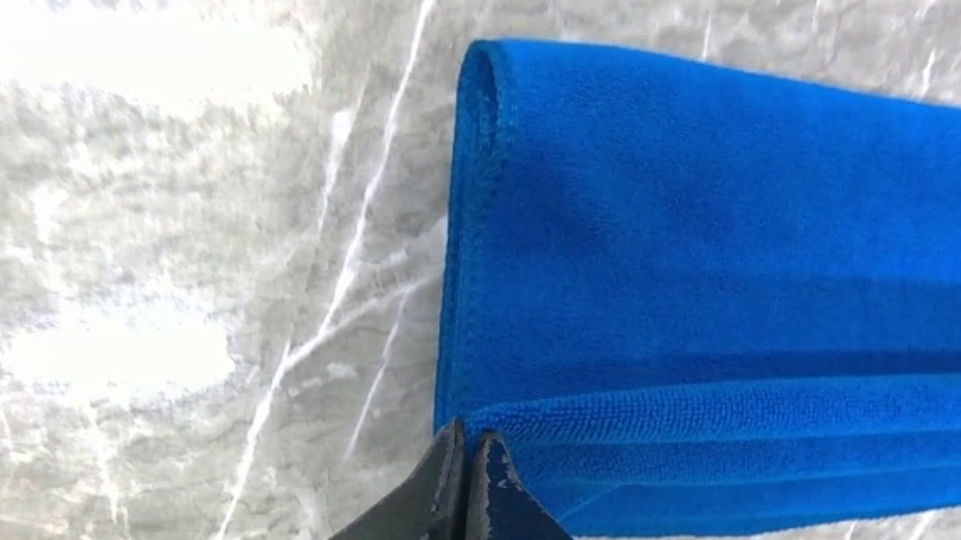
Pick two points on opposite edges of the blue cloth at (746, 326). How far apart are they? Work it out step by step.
Physical span ~ 17.2 cm
Edges: (732, 534), (764, 76)
Apparent span = sqrt((764 - 732)**2 + (534 - 76)**2) = 459 px
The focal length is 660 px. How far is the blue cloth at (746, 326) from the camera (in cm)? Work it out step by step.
Depth = focal length * physical span / apparent span = 660 * 17.2 / 459 = 24.7 cm
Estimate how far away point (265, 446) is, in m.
0.210
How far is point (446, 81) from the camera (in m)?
0.191
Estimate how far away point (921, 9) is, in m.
0.223
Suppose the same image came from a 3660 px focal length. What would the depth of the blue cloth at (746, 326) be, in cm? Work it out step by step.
Depth = focal length * physical span / apparent span = 3660 * 17.2 / 459 = 137.2 cm
